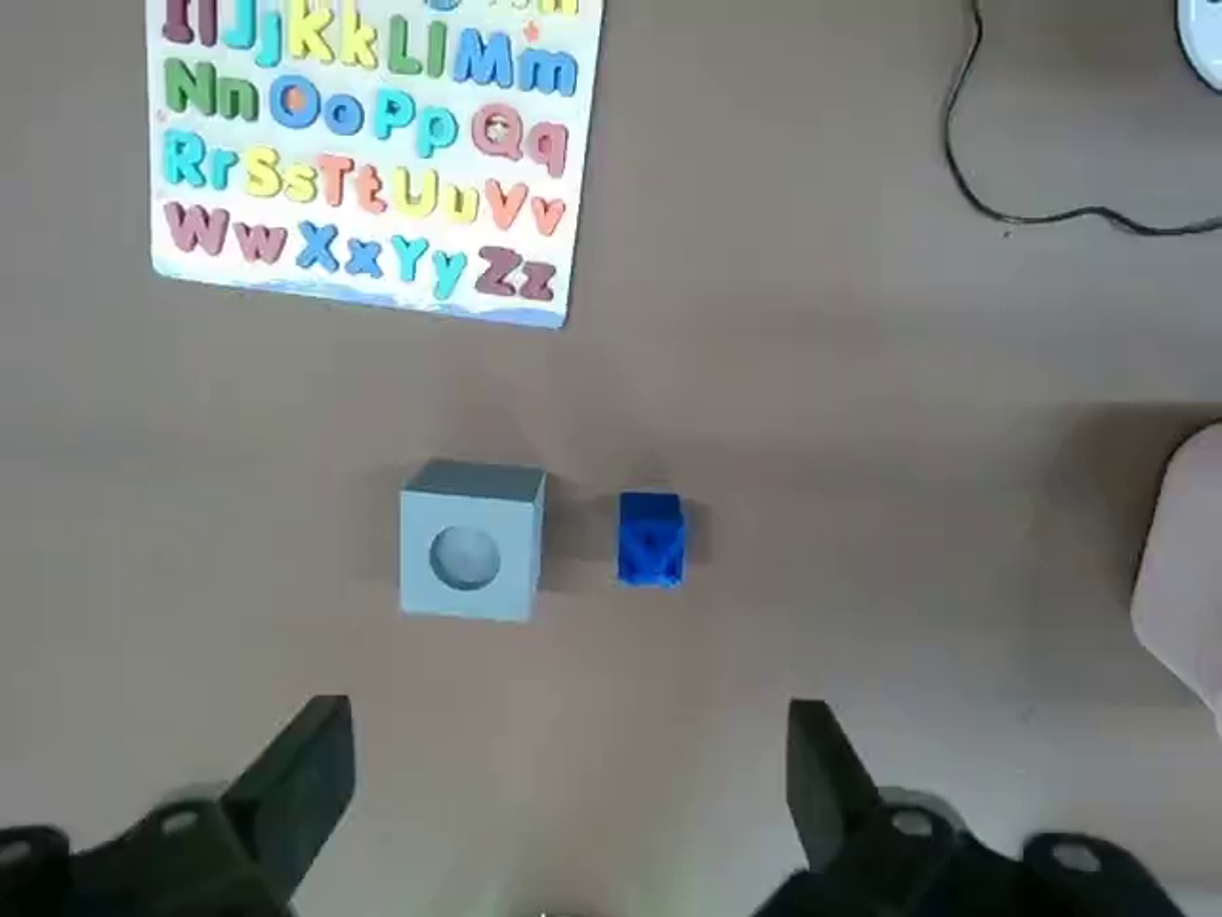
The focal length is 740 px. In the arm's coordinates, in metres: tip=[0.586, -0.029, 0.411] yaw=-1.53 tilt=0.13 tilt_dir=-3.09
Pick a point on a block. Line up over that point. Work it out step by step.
Block: at (468, 516)
Going straight down, the gripper lands at: (611, 397)
Gap right in the image: about -0.096 m
Gap up in the image: about -0.069 m
Image right, in the arm's axes = (cos(yaw), sin(yaw)) = (cos(-1.53), sin(-1.53)) = (0.041, -0.999)
Image up, in the arm's axes = (-sin(yaw), cos(yaw)) = (0.999, 0.041)
Move = gap right * image right + gap up * image up = -0.096 * (0.041, -0.999) + (-0.069) * (0.999, 0.041) = (-0.073, 0.093) m
Target = tip + move = (0.586, -0.029) + (-0.073, 0.093) = (0.513, 0.064) m
Distance to move = sqrt((-0.073)^2 + 0.093^2) = 0.118 m
Already lined up (within 0.02 m)? 0.118 >= 0.02, so no
